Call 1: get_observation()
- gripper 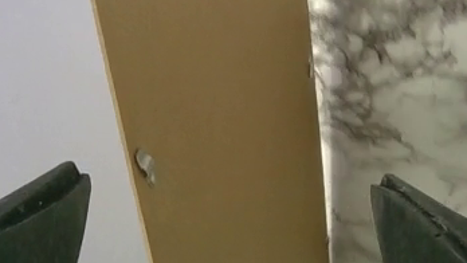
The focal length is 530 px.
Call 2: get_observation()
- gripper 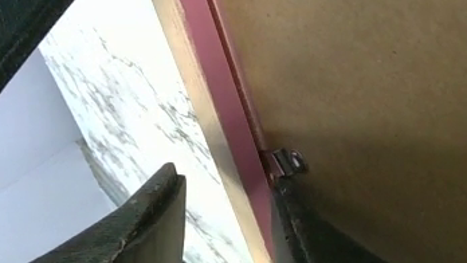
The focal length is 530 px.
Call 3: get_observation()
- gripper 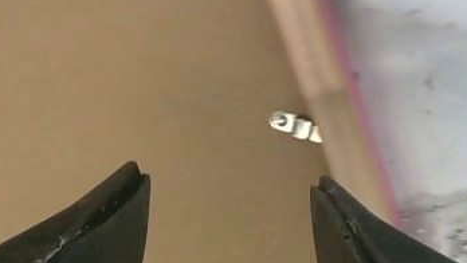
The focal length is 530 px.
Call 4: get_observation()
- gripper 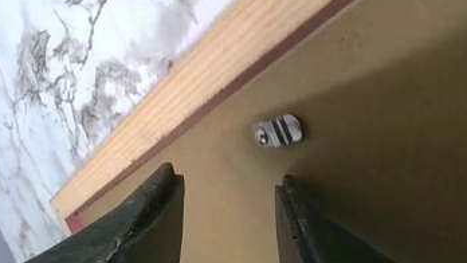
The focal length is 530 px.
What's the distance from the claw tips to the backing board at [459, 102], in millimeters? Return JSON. {"estimate_mm": 69}
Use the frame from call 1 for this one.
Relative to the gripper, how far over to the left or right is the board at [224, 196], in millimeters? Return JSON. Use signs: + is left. {"left_mm": 8}
